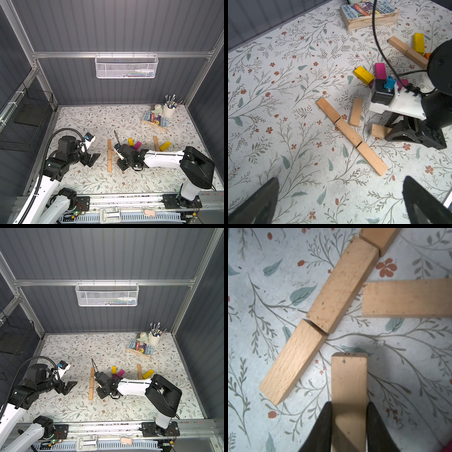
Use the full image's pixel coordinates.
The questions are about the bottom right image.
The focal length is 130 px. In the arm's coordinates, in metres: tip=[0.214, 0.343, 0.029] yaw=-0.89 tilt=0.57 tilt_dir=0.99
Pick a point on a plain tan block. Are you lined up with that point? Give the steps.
Plain tan block: pixel (349, 377)
Spot straight below the gripper: (351, 409)
Gap right in the image ≈ 0.001 m
Gap up in the image ≈ 0.025 m
Image right, in the arm's axes = (cos(yaw), sin(yaw)) = (cos(-0.89), sin(-0.89)) = (0.629, -0.777)
Image up, in the arm's axes = (-sin(yaw), cos(yaw)) = (0.777, 0.629)
Move = gap right × image right + gap up × image up = 0.001 × (0.629, -0.777) + 0.025 × (0.777, 0.629) = (0.020, 0.015) m
Goal = tip + move = (0.214, 0.343) + (0.020, 0.015) = (0.234, 0.358) m
Length of the move = √(0.020² + 0.015²) = 0.025 m
Lined up (within 0.02 m)? 0.025 ≥ 0.02, so no
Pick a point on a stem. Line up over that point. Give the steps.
Stem: pixel (352, 336)
Spot straight below the gripper: (351, 409)
Gap right in the image ≈ -0.003 m
Gap up in the image ≈ 0.054 m
Image right, in the arm's axes = (cos(yaw), sin(yaw)) = (cos(-0.89), sin(-0.89)) = (0.629, -0.777)
Image up, in the arm's axes = (-sin(yaw), cos(yaw)) = (0.777, 0.629)
Move = gap right × image right + gap up × image up = -0.003 × (0.629, -0.777) + 0.054 × (0.777, 0.629) = (0.040, 0.036) m
Goal = tip + move = (0.214, 0.343) + (0.040, 0.036) = (0.254, 0.379) m
Length of the move = √(0.040² + 0.036²) = 0.054 m
Lined up already (within 0.02 m)? 0.054 ≥ 0.02, so no
